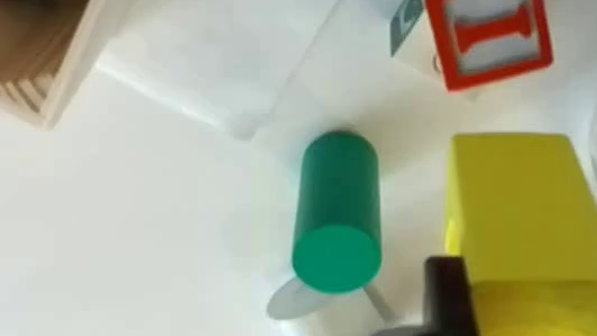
Which way the red-framed letter cube at (488, 28) moves to reach the green cylinder at (339, 202), left or right in the image: left.
To reach the green cylinder at (339, 202), the yellow wooden block at (517, 202) would have to move horizontally in the image, toward the left.
toward the yellow wooden block at (517, 202), the camera-relative depth direction for the green cylinder at (339, 202): closer
